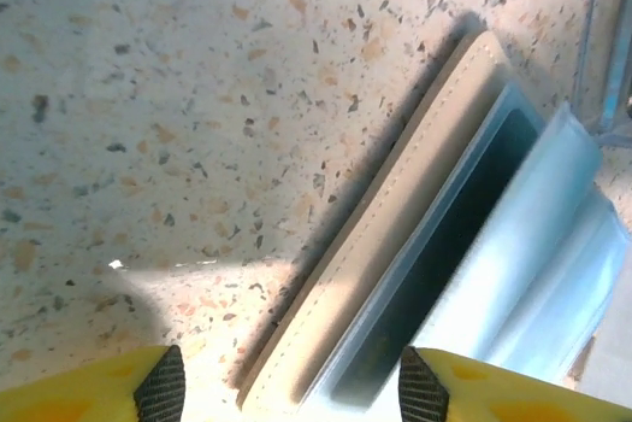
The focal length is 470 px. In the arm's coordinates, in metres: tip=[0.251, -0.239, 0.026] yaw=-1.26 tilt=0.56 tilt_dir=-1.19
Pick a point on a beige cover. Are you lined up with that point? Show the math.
Beige cover: at (476, 72)
Going straight down, the gripper lands at: (250, 320)
Offset right in the image ≈ 0.060 m
Offset up in the image ≈ 0.050 m
Image right, in the arm's axes = (cos(yaw), sin(yaw)) = (cos(-1.26), sin(-1.26)) = (0.306, -0.952)
Image up, in the arm's axes = (-sin(yaw), cos(yaw)) = (0.952, 0.306)
Move = offset right × image right + offset up × image up = 0.060 × (0.306, -0.952) + 0.050 × (0.952, 0.306) = (0.066, -0.042) m
Target = tip + move = (0.251, -0.239) + (0.066, -0.042) = (0.317, -0.281) m
Length of the move = √(0.066² + (-0.042)²) = 0.078 m
Lined up (within 0.02 m)? 0.078 ≥ 0.02, so no
